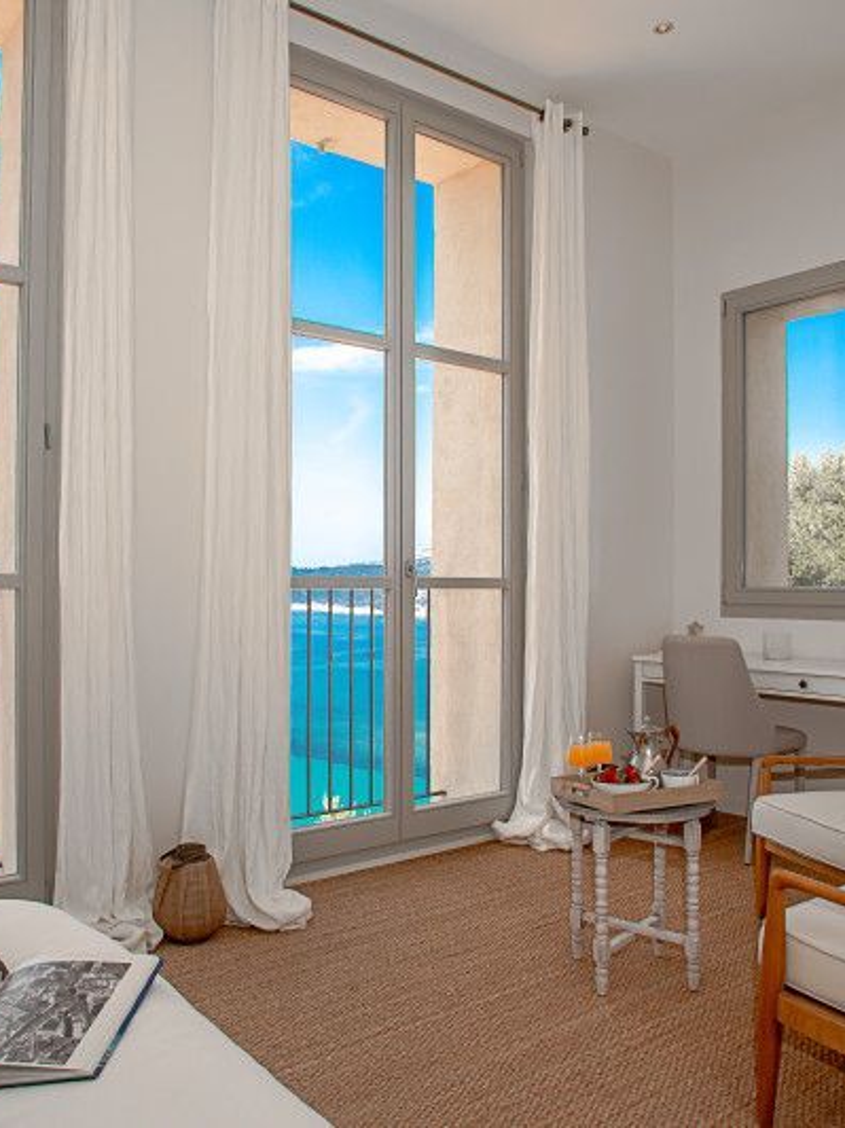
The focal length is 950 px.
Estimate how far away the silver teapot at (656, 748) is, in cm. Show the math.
Edges: (653, 725), (653, 779)
Actual span ≈ 15.7 cm
Span in pixels = 779 − 725 = 54 px
Distance = focal length × actual span / span in pixels = 950 × 15.7 / 54 = 276.2 cm
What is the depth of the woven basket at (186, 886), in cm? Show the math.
Edges: (190, 841), (190, 944)
Actual span ≈ 32.7 cm
Span in pixels = 944 − 841 = 103 px
Distance = focal length × actual span / span in pixels = 950 × 32.7 / 103 = 301.6 cm
